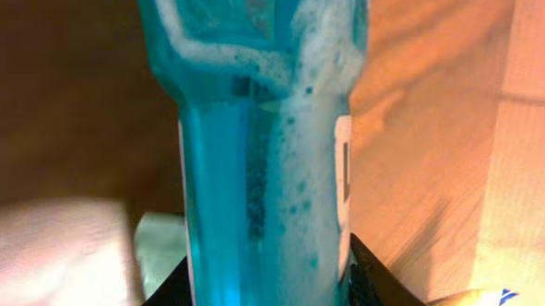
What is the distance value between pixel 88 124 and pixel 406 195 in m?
0.210

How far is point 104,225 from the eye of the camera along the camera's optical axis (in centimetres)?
9.7

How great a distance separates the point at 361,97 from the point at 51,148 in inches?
5.49

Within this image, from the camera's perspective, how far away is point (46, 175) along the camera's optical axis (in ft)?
0.273

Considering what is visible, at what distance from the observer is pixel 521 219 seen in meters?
0.338

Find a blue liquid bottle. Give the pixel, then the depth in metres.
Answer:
[266,157], 0.057 metres

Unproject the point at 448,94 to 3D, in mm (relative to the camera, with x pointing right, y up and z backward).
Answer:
(130, 43, -221)

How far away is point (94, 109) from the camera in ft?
0.284

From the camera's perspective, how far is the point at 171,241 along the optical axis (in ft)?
0.374

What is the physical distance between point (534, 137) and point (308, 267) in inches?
14.74

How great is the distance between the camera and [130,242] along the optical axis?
0.104 meters

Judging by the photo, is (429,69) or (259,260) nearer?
(259,260)

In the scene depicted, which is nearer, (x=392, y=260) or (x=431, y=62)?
(x=431, y=62)

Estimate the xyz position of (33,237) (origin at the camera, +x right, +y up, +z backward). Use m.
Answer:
(-0.070, -0.025, -0.086)

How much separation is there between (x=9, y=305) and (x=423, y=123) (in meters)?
0.232

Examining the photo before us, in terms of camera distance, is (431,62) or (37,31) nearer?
(37,31)

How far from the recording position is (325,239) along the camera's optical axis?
0.197ft

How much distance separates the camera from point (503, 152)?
0.322 metres
